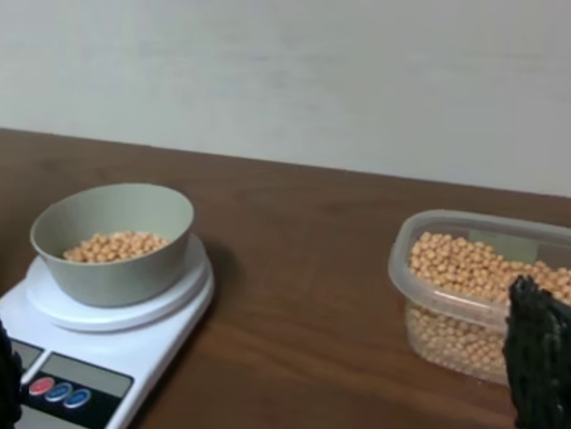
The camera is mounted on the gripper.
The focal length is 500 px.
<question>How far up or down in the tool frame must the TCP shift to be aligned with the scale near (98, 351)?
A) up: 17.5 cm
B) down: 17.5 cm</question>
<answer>B</answer>
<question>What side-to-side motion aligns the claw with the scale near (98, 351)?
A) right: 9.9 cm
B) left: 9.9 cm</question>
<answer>B</answer>
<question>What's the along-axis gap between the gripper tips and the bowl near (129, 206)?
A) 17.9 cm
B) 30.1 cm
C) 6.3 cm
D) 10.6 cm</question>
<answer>B</answer>
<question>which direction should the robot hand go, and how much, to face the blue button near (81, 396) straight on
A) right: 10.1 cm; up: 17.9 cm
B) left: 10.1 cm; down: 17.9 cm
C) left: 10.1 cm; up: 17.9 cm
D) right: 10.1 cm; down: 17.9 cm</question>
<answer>B</answer>
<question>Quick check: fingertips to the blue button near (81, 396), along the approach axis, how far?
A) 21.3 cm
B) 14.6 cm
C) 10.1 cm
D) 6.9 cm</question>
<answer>B</answer>
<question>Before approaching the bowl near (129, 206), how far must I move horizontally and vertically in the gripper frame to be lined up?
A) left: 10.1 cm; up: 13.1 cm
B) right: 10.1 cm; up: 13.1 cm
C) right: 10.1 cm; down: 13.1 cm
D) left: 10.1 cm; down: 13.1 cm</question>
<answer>D</answer>
